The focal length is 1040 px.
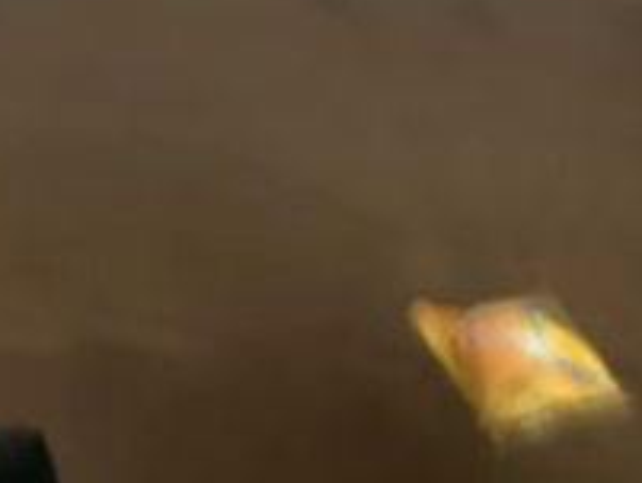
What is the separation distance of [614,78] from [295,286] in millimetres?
220

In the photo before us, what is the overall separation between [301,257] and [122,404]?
0.10 metres

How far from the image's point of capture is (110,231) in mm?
491

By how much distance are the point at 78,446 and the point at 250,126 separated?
175 millimetres

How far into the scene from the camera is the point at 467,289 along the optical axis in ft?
1.55

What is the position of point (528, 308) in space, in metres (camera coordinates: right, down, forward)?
(0.094, 0.030, 0.467)

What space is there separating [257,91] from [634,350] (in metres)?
0.23

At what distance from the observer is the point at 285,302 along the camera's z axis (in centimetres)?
47.0

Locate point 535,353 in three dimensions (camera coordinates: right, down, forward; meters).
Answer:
(0.086, 0.045, 0.415)

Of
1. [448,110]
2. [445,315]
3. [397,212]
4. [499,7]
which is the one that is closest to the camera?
[445,315]

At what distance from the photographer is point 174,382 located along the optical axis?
0.45m

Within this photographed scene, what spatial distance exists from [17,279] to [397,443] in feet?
0.58

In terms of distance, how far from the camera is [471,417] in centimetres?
43.7

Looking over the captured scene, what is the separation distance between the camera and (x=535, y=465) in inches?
16.73

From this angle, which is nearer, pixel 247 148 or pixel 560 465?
pixel 560 465

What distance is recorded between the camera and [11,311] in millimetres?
466

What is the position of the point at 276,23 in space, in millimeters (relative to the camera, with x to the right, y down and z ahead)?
(-23, -119, 574)

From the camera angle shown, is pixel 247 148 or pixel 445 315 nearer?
pixel 445 315

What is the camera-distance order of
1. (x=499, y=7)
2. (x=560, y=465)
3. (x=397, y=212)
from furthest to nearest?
(x=499, y=7)
(x=397, y=212)
(x=560, y=465)

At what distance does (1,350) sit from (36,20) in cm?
19.7

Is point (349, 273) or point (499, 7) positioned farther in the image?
point (499, 7)

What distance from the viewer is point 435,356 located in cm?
45.3

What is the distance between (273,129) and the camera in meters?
0.53
